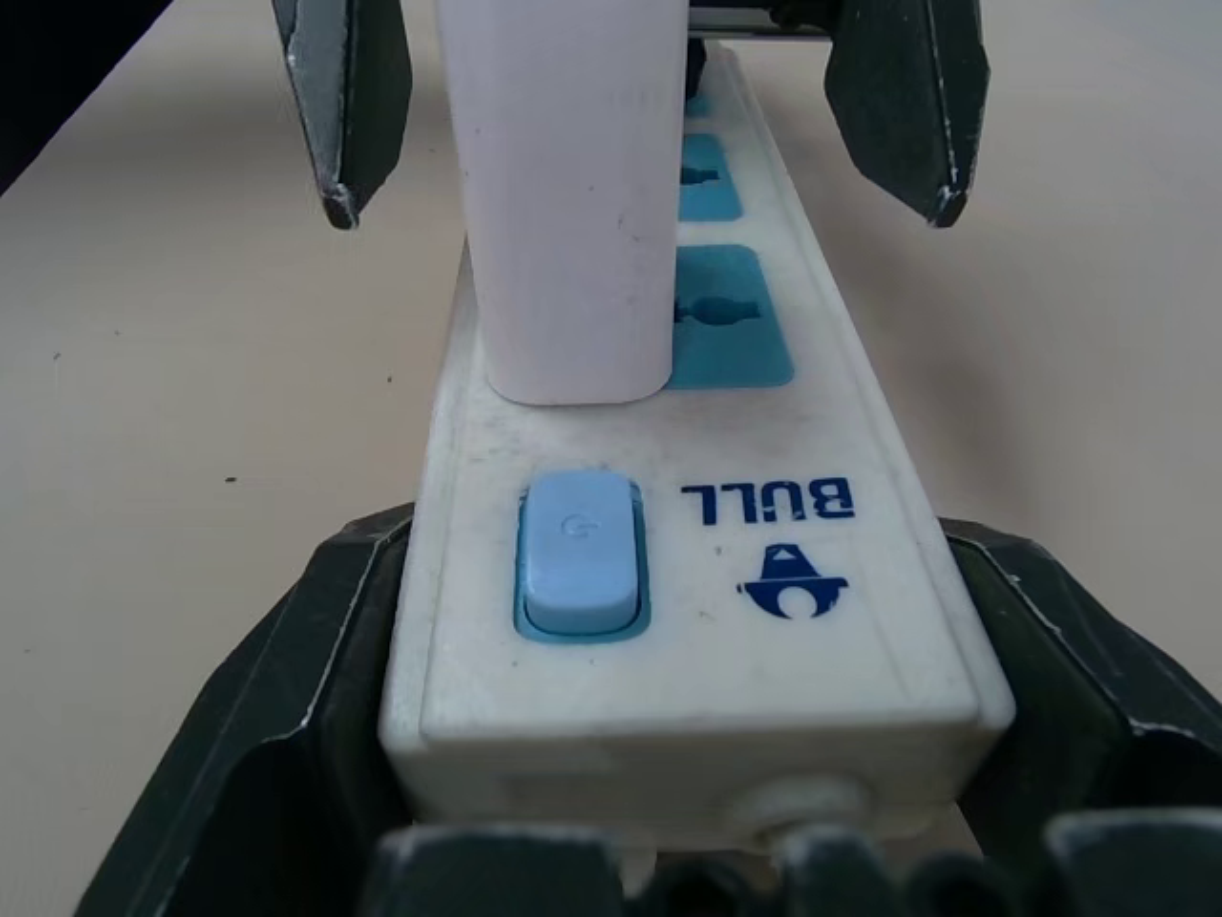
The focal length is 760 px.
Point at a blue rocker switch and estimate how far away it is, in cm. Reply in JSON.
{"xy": [577, 554], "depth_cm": 7.1}
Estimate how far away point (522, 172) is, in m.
0.072
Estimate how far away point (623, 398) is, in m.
0.088
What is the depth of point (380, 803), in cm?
6.5
